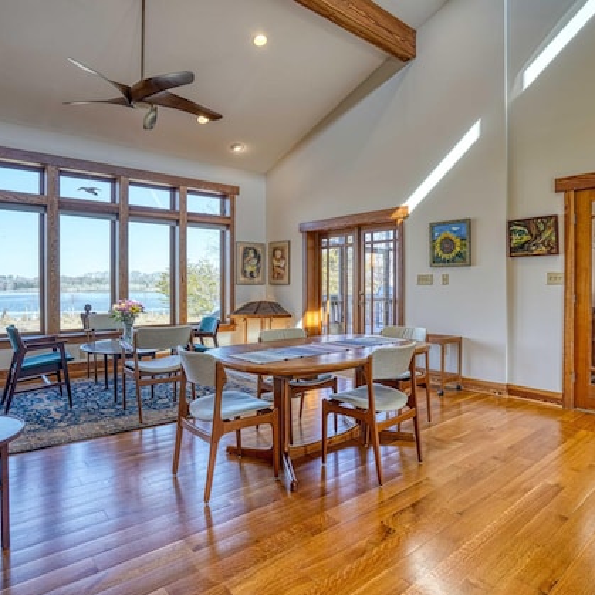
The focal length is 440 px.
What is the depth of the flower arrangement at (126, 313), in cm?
457.0
